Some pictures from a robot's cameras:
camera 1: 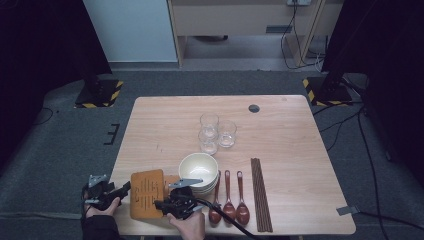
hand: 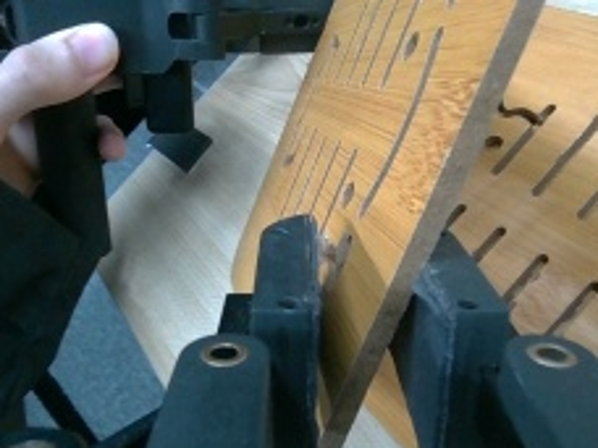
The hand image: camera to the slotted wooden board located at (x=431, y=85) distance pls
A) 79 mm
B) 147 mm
A)
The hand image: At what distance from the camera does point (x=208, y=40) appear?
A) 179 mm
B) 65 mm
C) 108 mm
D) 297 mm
A)
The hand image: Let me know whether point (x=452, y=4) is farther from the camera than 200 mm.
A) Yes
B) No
B)
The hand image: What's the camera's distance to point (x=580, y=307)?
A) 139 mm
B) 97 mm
A)
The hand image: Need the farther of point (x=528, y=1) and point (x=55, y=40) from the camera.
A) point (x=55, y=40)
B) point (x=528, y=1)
A)
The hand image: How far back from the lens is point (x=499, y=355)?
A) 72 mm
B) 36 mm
A)
